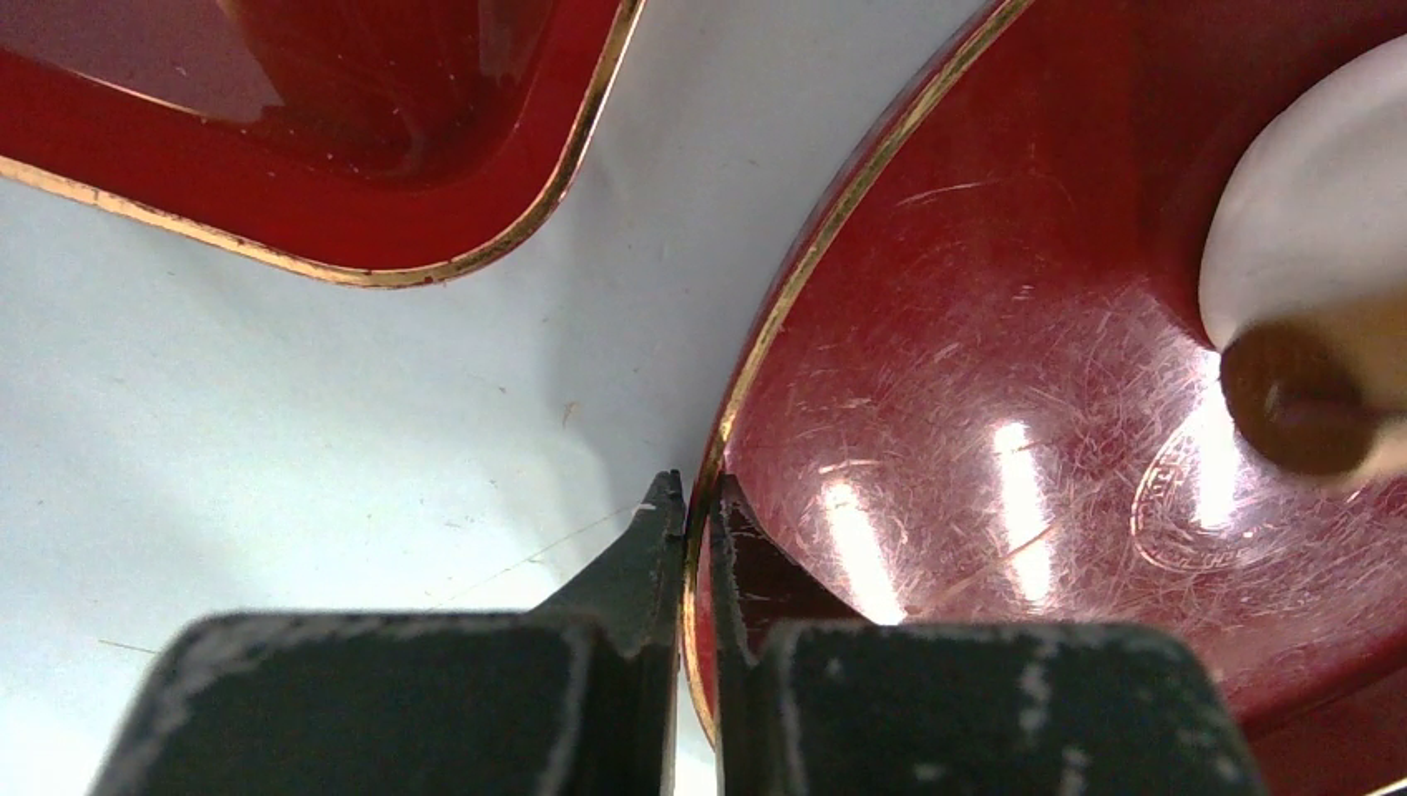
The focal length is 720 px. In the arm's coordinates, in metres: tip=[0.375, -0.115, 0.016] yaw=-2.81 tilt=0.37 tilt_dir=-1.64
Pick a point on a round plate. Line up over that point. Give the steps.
Round plate: at (979, 448)
Going straight down, the gripper lands at: (698, 478)
Offset right in the picture ≈ 0.064 m
Offset up in the picture ≈ 0.001 m
Picture right, in the arm's axes = (cos(yaw), sin(yaw)) = (cos(-2.81), sin(-2.81)) = (-0.946, -0.326)
Picture up, in the arm's axes = (-sin(yaw), cos(yaw)) = (0.326, -0.946)
Move = offset right × picture right + offset up × picture up = 0.064 × (-0.946, -0.326) + 0.001 × (0.326, -0.946) = (-0.060, -0.022) m
Goal = tip + move = (0.375, -0.115) + (-0.060, -0.022) = (0.315, -0.137) m
Length of the move = √((-0.060)² + (-0.022)²) = 0.064 m
Lined up before the move (within 0.02 m)? 0.064 ≥ 0.02, so no
